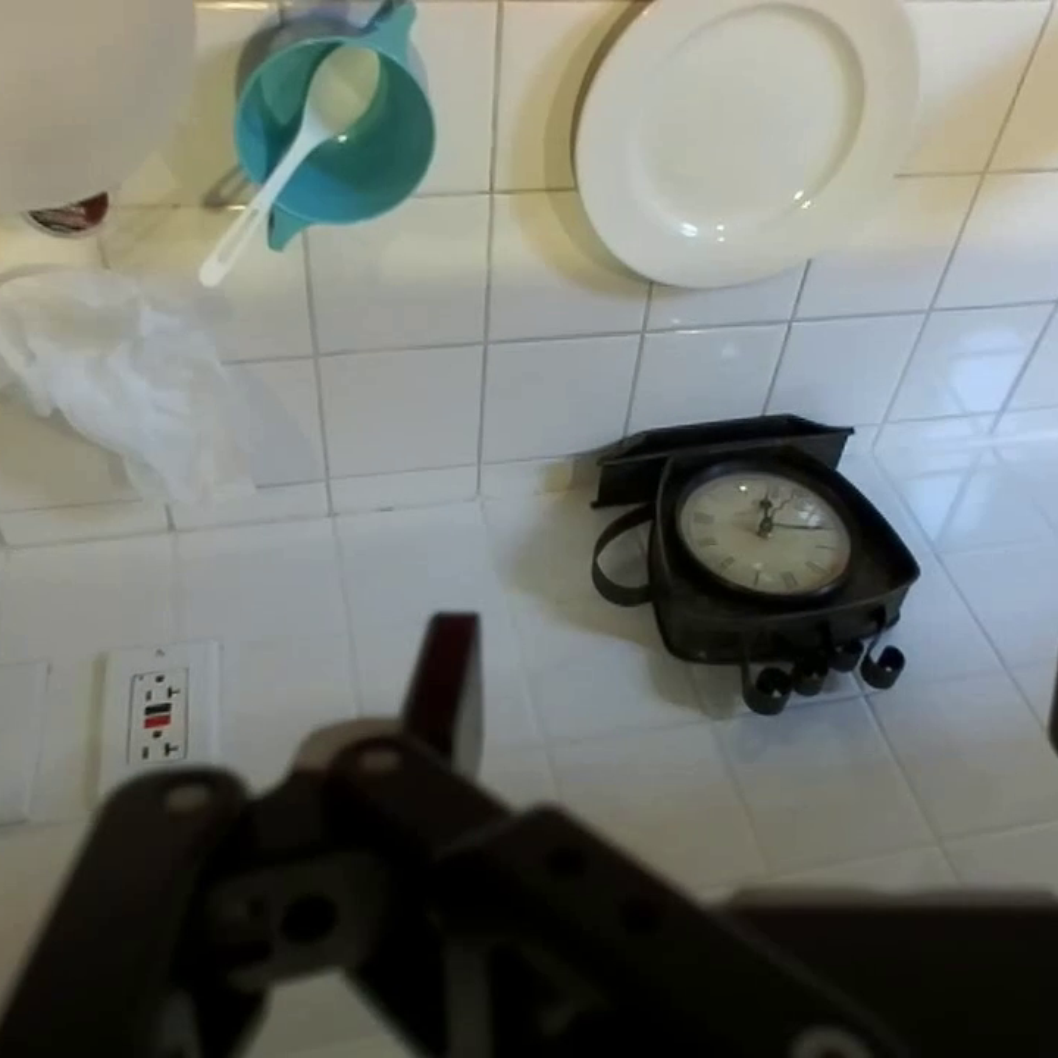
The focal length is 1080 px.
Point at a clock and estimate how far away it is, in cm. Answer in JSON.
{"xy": [781, 563], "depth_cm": 73.4}
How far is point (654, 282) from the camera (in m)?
0.704
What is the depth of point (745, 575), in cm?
72.0
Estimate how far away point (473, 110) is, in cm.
59.0
